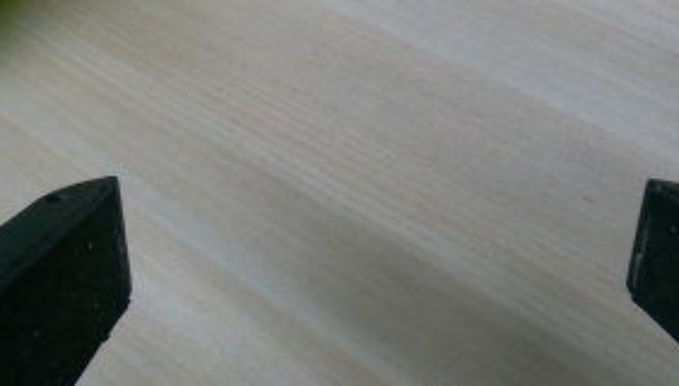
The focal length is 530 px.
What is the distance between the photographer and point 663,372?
119mm

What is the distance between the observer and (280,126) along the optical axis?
151 millimetres

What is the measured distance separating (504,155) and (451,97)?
0.069 feet

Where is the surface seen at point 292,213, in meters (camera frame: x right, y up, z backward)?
(-0.013, -0.005, -0.145)

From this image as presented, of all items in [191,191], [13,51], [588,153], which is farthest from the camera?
[13,51]

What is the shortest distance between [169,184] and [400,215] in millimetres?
69

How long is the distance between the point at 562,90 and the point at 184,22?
0.116 meters

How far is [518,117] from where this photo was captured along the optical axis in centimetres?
13.7

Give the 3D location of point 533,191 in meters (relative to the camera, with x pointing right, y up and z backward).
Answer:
(0.049, 0.000, -0.132)

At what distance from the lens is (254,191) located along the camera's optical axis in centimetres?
14.8

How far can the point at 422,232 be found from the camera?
136mm

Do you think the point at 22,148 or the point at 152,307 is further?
the point at 22,148

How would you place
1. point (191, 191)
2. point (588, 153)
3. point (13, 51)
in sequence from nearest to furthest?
point (588, 153), point (191, 191), point (13, 51)

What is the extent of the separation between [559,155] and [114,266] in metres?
0.106

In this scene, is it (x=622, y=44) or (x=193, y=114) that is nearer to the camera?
(x=622, y=44)

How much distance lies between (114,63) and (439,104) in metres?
0.106

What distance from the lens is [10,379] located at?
0.062m

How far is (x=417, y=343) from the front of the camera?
0.430 feet

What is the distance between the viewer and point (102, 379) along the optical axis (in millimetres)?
146

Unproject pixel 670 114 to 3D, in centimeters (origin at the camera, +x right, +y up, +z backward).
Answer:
(8.2, 1.9, -12.9)

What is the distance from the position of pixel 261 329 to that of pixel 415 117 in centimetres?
7.0

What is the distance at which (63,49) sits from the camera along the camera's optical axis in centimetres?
17.4
